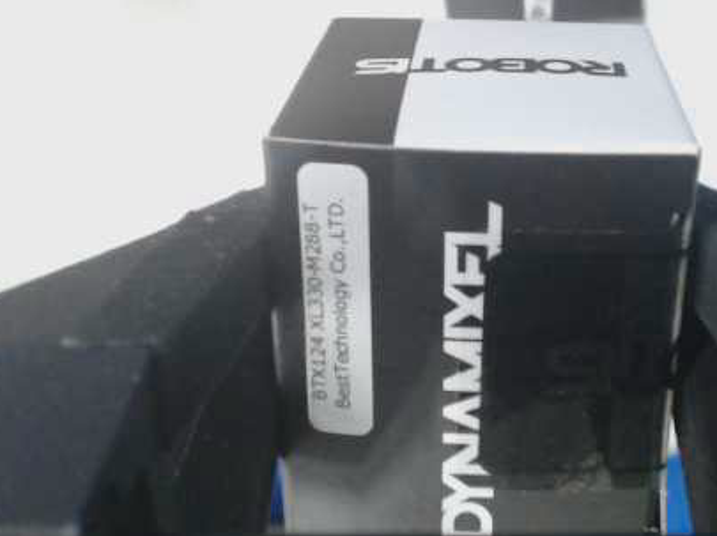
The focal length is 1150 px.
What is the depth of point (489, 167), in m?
0.13
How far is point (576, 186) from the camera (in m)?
0.13
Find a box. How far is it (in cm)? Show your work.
Location: (482, 181)
Opposite edges: (273, 276), (682, 276)
Span in the image = 682 - 273 = 409 px
True span ≈ 4.7 cm
Distance = focal length × true span / span in the image = 1150 × 4.7 / 409 = 13.2 cm
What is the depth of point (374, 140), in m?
0.13
